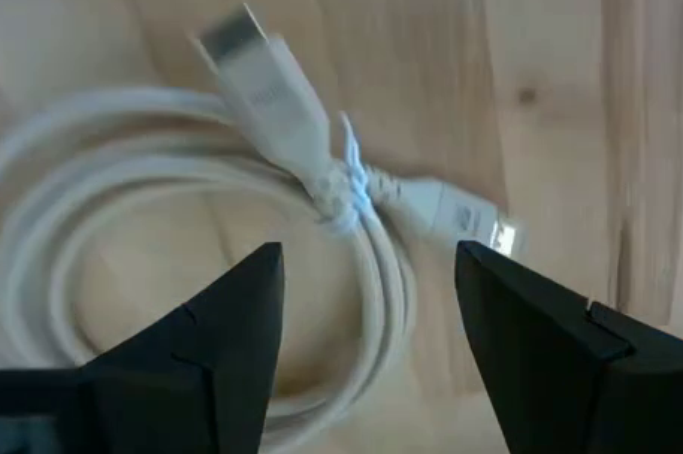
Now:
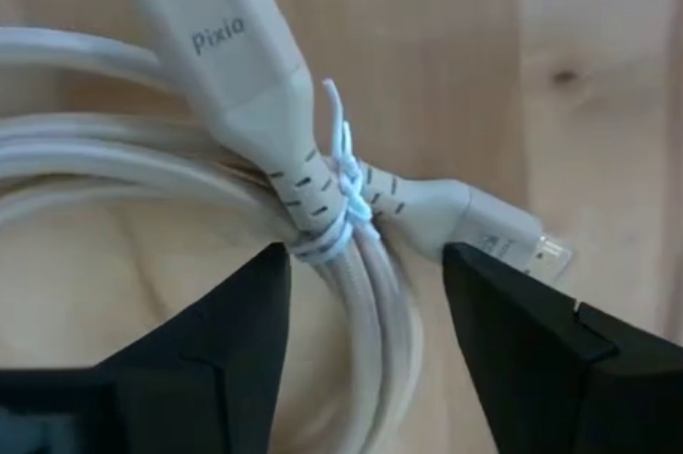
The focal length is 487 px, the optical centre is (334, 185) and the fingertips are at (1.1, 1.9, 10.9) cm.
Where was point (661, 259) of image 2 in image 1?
[608, 231]
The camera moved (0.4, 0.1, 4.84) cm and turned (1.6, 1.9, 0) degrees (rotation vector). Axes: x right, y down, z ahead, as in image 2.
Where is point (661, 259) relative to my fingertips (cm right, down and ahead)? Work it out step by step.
In image 1: (608, 231)
Lens distortion: small
With the camera's turn undone = (608, 231) rotated by (-1.6, -1.9, 0) degrees = (588, 244)
Parallax in x = 588 - 661 = -73 px
Pixels from centre = 588 - 334 = 254 px
Depth = (focal length × move right - pixels from centre × move ahead) / parallax = (487 × 0.4 - 254 × 4.84) / (-73) = (194.8 - 1229.36) / (-73) = -1034.56 / (-73) = 14.2 cm
Right of the camera = (x - centre x) × depth / focal length = (661 - 334) × 14.2 / 487 = 9.5 cm
Down from the camera = (y - centre y) × depth / focal length = (259 - 185) × 14.2 / 487 = 2.2 cm
From the fingertips = (right, down, depth) - fingertips = (9.5, 2.2, 14.2) - (1.1, 1.9, 10.9) = (8.4, 0.3, 3.3) cm
Between the fingers? no
